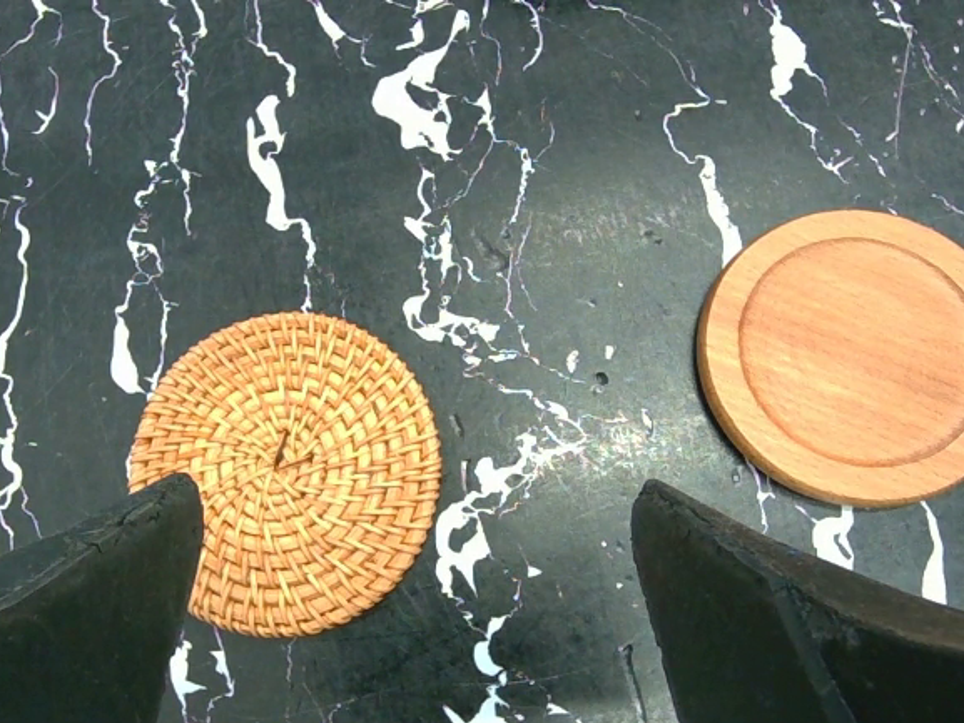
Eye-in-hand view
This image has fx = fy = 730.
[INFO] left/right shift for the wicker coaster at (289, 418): Left: 3.9 cm.
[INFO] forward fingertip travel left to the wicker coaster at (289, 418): 5.7 cm.
